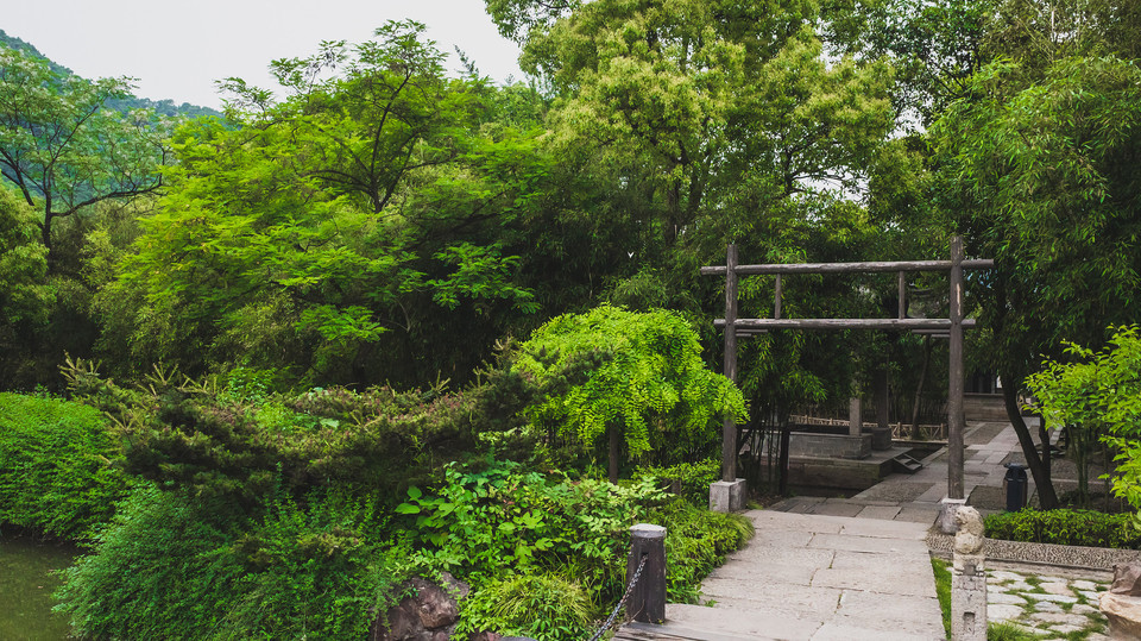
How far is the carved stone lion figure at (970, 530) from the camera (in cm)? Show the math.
Edge pixels: (971, 506), (967, 555)
Physical size ≈ 33.8 cm
Apparent size = √((971 - 967)² + (555 - 506)²) = 49 px
Focal length ≈ 850 px
Distance = focal length × physical size / apparent size = 850 × 33.8 / 49 = 586.3 cm
